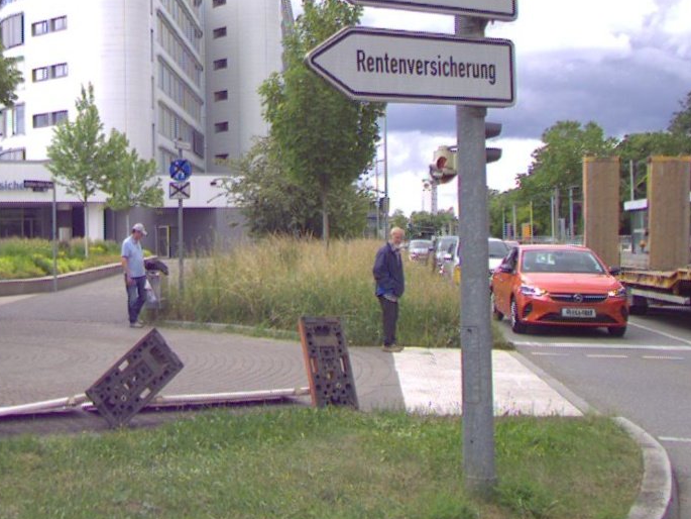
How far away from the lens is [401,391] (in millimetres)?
10310

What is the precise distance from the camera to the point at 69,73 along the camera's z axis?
67.8 meters

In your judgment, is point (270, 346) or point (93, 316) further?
point (93, 316)

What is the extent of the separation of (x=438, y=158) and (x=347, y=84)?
706 cm

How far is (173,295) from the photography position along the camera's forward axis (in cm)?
1830

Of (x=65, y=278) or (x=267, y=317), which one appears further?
(x=65, y=278)

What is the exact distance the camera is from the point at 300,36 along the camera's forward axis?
25269 mm

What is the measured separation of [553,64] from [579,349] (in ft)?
31.8

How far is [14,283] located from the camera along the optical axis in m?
25.0

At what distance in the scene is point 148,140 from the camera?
6862 cm

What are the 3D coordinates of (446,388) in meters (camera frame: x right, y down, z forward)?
(0.93, 1.21, 10.51)

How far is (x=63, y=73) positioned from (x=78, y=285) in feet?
144

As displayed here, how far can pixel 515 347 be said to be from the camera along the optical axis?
1436 centimetres

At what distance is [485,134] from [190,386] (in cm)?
450

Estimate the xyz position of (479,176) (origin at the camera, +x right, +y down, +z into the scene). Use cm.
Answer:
(142, -90, 1188)

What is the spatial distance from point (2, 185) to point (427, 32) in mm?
55045

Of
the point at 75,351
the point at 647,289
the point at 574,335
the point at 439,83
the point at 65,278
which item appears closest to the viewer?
the point at 439,83

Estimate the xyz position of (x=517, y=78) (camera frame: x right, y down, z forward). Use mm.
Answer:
(895, -953, 5835)

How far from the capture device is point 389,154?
43317 mm

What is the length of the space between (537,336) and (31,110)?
60.2 metres

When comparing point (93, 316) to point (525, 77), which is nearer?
point (525, 77)

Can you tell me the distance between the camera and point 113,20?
219ft

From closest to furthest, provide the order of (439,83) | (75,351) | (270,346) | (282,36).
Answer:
(439,83)
(75,351)
(270,346)
(282,36)
